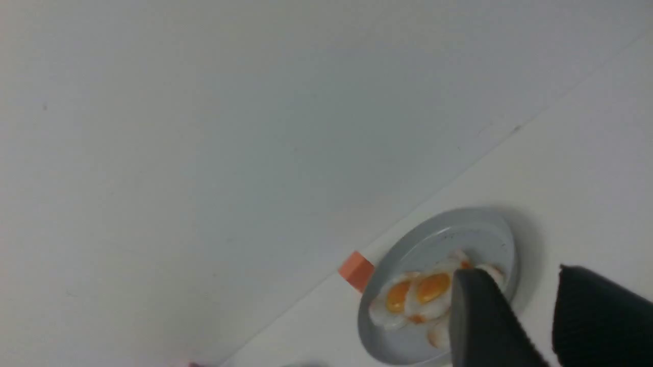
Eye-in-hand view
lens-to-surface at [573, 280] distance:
0.101 metres.
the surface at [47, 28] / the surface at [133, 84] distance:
0.102 metres.
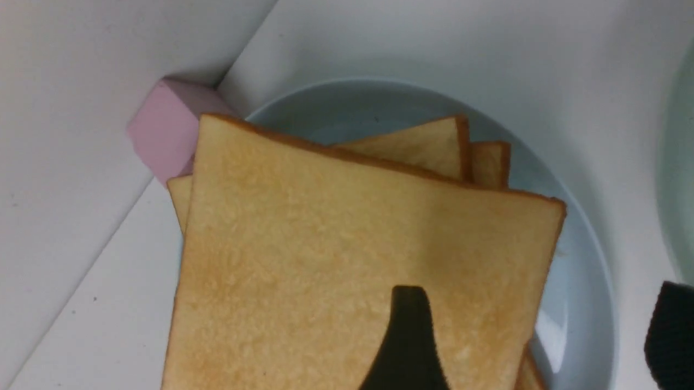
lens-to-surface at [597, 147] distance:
0.187 metres.
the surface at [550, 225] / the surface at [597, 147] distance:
0.063 metres.
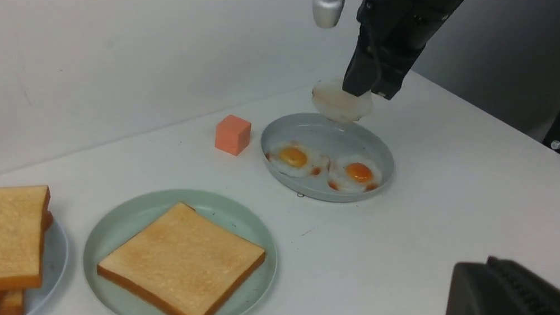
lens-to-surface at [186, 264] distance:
0.486 metres.
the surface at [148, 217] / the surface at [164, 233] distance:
0.049 metres.
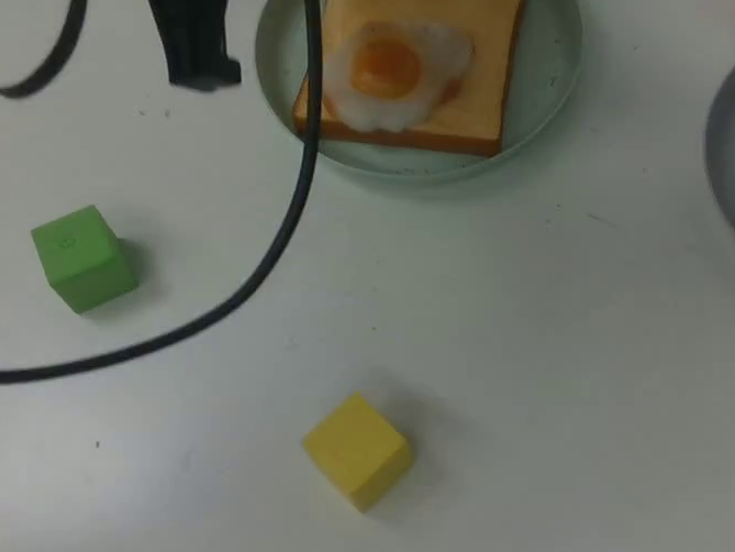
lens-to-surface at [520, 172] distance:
0.539 metres.
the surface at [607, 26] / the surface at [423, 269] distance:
0.188 metres.
